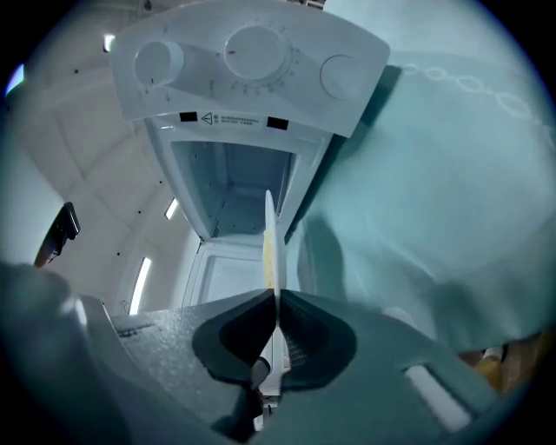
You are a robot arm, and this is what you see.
Estimate how far from the lens point [165, 206] is. Round it. Use a full sentence. -> From where the picture was taken, point [165, 206] is about 2.8 m away.
Which is the more faraway one, point [158, 235] or point [206, 250]? Use a full sentence. -> Of point [158, 235] and point [206, 250], the one sitting further away is point [158, 235].
Is point [167, 260] in excess of 2 m from the lens? -> Yes
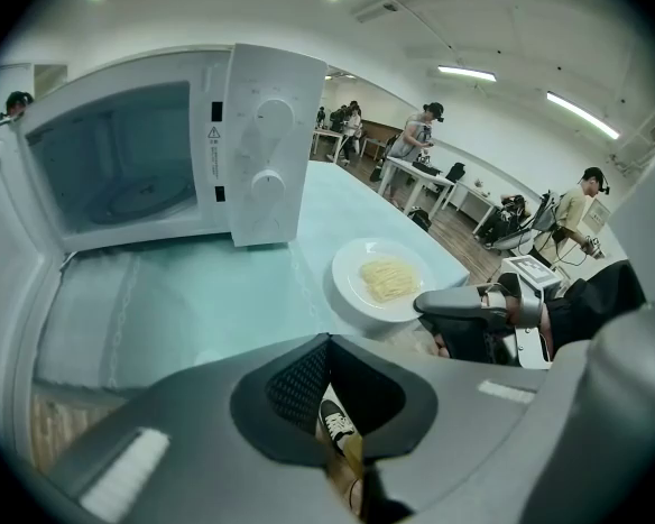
Estimate how far from the lens point [424, 173] is. Round it. Use a full sentence. -> From where the picture was taken, point [424, 173] is about 1.6 m away.
Which is the more faraway one, point [330, 194] or point [388, 331]? Use a full sentence. -> Of point [330, 194] and point [388, 331], the one sitting further away is point [330, 194].
Is point [403, 282] in excess of 0.6 m from the lens? -> No
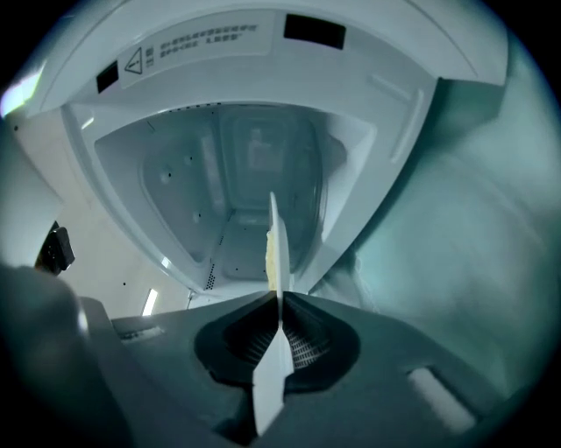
Is point [228, 284] in excess of 0.15 m from the lens? -> Yes
